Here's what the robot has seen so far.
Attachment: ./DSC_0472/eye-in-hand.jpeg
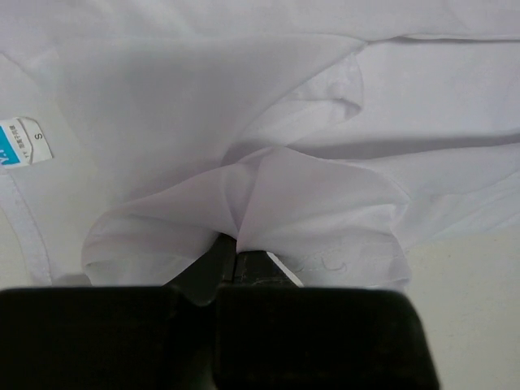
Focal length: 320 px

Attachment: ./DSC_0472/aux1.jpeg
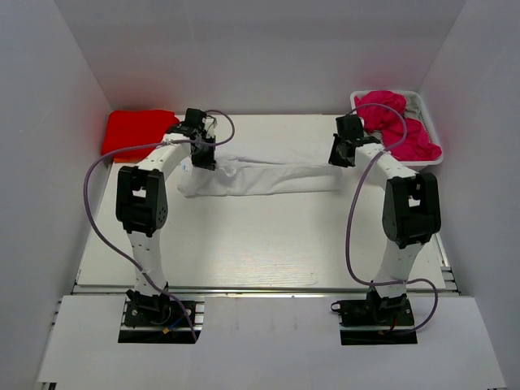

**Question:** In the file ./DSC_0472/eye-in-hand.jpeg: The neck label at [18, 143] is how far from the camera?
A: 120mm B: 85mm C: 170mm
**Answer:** C

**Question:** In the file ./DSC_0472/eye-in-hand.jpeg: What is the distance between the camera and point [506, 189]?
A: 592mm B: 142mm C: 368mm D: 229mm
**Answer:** D

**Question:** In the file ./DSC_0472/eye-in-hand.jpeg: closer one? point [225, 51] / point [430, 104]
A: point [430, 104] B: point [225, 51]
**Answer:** B

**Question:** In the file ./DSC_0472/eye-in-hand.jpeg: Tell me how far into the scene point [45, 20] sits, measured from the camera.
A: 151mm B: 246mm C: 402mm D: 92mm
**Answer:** A

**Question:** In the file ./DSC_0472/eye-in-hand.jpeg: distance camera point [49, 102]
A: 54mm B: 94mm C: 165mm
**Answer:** C

